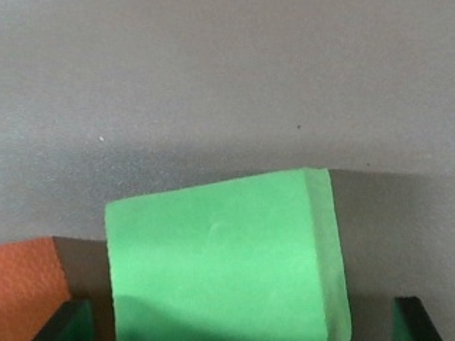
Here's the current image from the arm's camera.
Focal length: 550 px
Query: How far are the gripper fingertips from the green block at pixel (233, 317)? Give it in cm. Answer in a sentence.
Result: It measures 2.2 centimeters.
